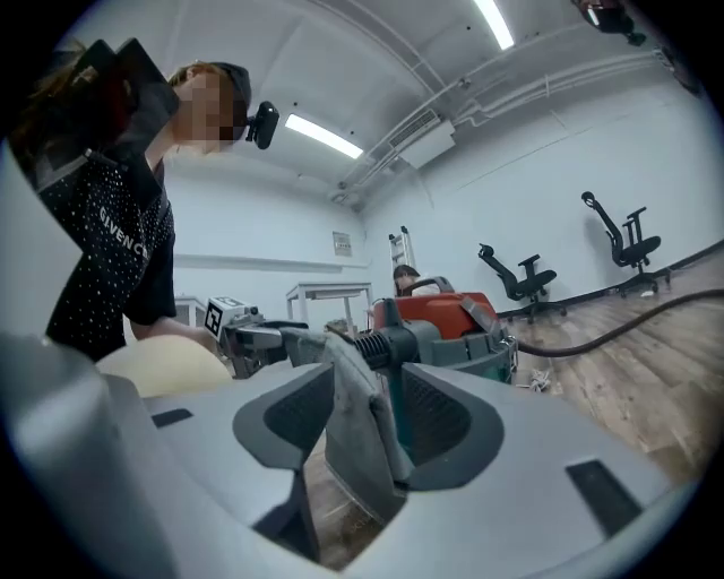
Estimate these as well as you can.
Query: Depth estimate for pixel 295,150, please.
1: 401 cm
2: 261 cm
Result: 2
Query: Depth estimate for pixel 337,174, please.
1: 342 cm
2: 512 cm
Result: 1
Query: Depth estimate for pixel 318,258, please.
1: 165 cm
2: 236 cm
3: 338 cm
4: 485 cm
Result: 3
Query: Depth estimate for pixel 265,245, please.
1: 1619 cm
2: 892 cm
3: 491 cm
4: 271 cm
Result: 4
